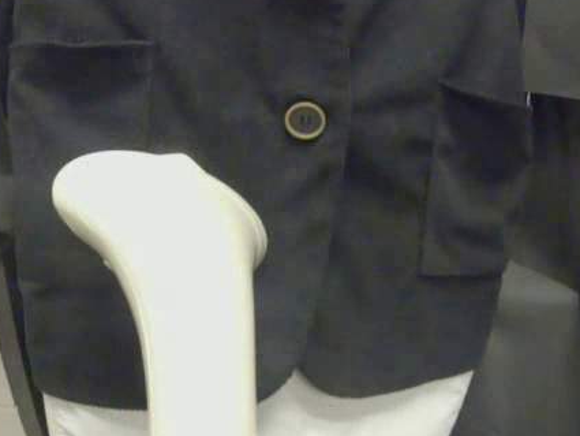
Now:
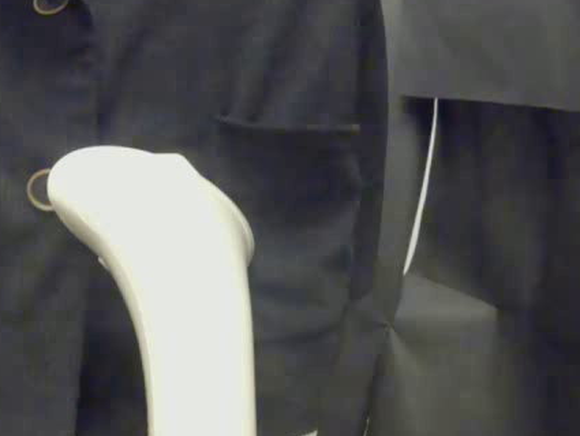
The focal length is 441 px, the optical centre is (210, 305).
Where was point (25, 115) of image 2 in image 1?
[281, 54]
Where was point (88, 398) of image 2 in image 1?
[319, 326]
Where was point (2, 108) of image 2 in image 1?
[262, 44]
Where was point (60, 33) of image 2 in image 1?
out of view
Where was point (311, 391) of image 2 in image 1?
[481, 329]
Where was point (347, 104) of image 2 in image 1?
[519, 90]
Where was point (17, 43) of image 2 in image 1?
out of view
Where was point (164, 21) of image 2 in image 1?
out of view
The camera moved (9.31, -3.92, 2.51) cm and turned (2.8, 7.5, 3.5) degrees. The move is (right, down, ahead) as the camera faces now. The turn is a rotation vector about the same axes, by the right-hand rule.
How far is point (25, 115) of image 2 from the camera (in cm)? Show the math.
Match in image 1: (281, 54)
Lens distortion: too large to triangulate
Depth by eye ~ 17.9 cm
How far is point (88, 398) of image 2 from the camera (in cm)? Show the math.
Match in image 1: (319, 326)
Lens distortion: too large to triangulate
Depth by eye ~ 22.7 cm
